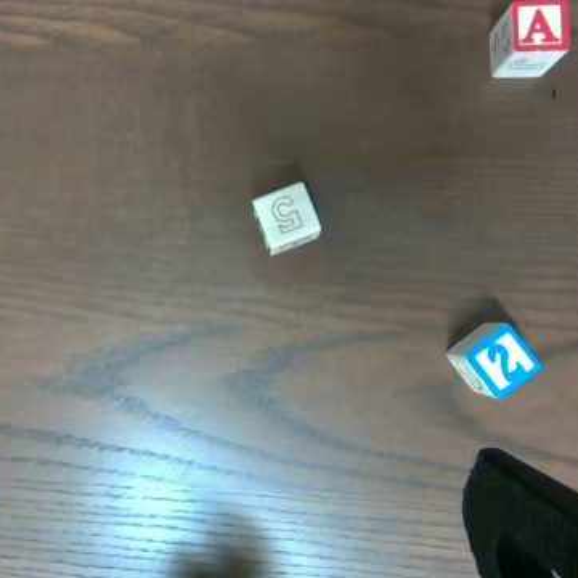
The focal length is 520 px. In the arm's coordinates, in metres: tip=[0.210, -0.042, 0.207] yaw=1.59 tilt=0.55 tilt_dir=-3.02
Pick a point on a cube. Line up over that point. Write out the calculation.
Cube: at (283, 209)
Where the gripper would land: (242, 380)
Error right in the image ≈ 0.023 m
Error up in the image ≈ 0.096 m
Image right, in the arm's axes = (cos(yaw), sin(yaw)) = (cos(1.59), sin(1.59)) = (-0.019, 1.000)
Image up, in the arm's axes = (-sin(yaw), cos(yaw)) = (-1.000, -0.019)
Move = error right × image right + error up × image up = 0.023 × (-0.019, 1.000) + 0.096 × (-1.000, -0.019) = (-0.096, 0.021) m
Goal = tip + move = (0.210, -0.042) + (-0.096, 0.021) = (0.114, -0.021) m
Distance to move = √((-0.096)² + 0.021²) = 0.098 m
Lined up to begin with (within 0.02 m)? 0.098 ≥ 0.02, so no
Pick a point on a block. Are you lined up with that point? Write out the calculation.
Block: at (529, 45)
Where the gripper would land: (242, 380)
Error right in the image ≈ 0.157 m
Error up in the image ≈ 0.185 m
Image right, in the arm's axes = (cos(yaw), sin(yaw)) = (cos(1.59), sin(1.59)) = (-0.019, 1.000)
Image up, in the arm's axes = (-sin(yaw), cos(yaw)) = (-1.000, -0.019)
Move = error right × image right + error up × image up = 0.157 × (-0.019, 1.000) + 0.185 × (-1.000, -0.019) = (-0.188, 0.153) m
Goal = tip + move = (0.210, -0.042) + (-0.188, 0.153) = (0.022, 0.111) m
Distance to move = √((-0.188)² + 0.153²) = 0.242 m
Lined up (within 0.02 m)? 0.242 ≥ 0.02, so no
